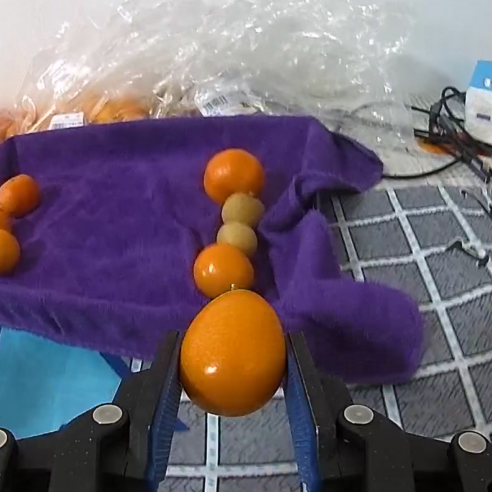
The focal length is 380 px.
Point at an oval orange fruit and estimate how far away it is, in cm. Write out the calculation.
Location: (223, 268)
Endpoints: (193, 276), (249, 260)
Apparent span = √((249 − 193)² + (276 − 260)²) = 58 px
Actual span ≈ 3.1 cm
Distance from the camera = focal length × actual span ÷ apparent span = 380 × 3.1 ÷ 58 = 20.3 cm
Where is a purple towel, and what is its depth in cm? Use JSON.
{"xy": [116, 232], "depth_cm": 26.8}
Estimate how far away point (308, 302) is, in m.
0.17
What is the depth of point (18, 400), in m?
0.18
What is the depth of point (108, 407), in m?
0.08
